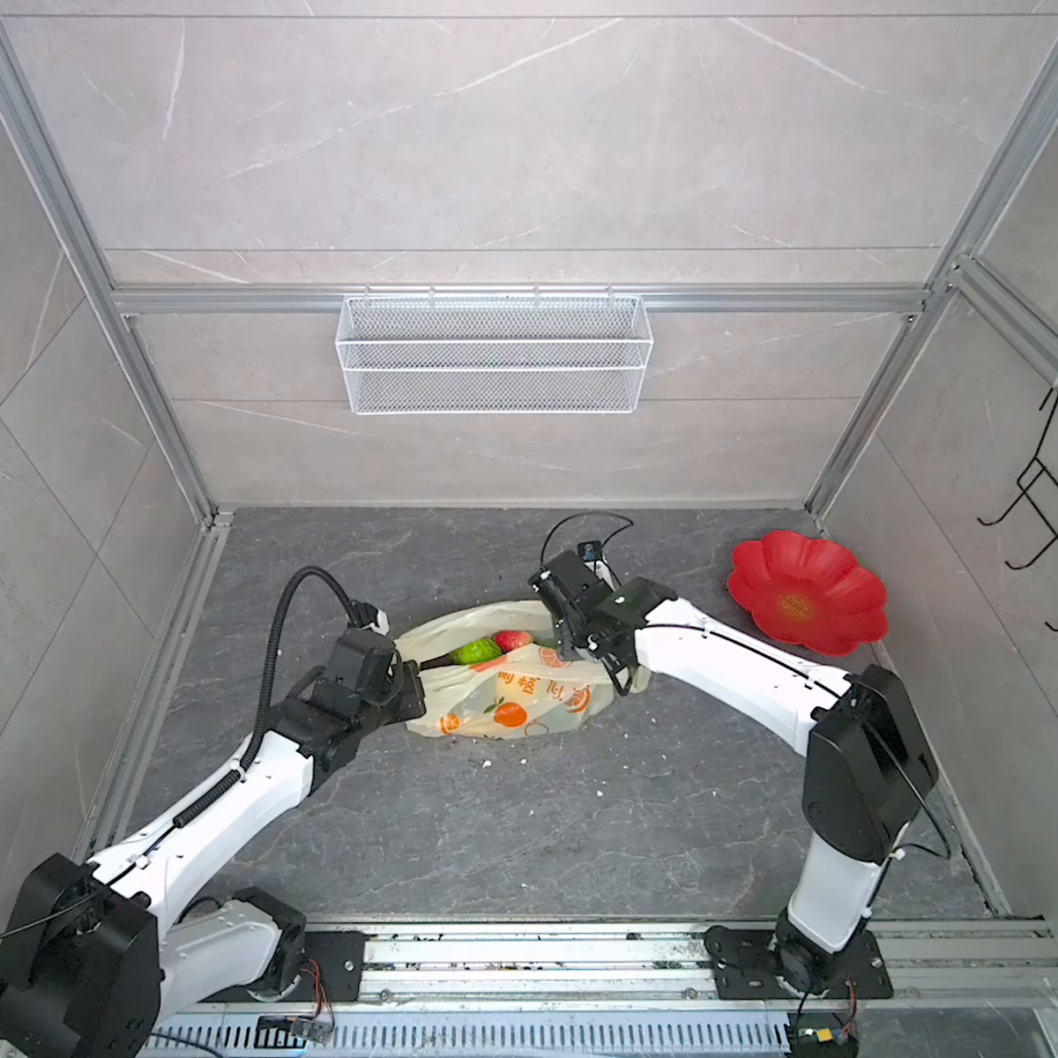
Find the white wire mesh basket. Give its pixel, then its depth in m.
(432, 346), 0.987 m
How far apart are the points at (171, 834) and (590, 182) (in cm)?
85.7
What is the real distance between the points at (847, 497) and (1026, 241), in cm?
49.6
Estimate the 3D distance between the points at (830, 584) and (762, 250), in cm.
56.1
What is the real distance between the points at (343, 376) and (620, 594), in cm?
51.6
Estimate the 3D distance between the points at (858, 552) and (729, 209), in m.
0.626
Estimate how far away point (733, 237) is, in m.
0.887
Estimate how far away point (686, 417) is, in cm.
112.2
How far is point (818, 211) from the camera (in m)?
0.865
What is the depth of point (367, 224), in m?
0.866
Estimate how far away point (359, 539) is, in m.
1.186
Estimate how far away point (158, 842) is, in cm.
46.0
